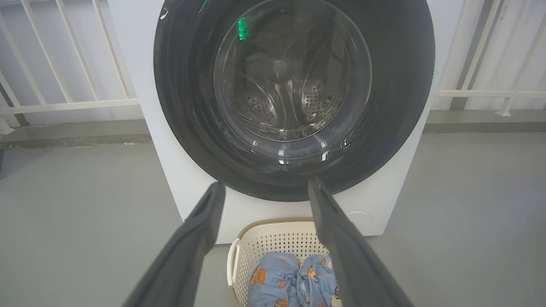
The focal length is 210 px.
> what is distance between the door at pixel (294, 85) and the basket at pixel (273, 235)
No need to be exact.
39 cm
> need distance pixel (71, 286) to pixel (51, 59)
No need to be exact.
112 cm
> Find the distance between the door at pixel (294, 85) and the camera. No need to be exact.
45 cm
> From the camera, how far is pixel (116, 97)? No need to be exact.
117 cm
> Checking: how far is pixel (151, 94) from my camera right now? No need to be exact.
40 cm
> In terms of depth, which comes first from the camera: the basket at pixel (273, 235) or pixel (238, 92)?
pixel (238, 92)
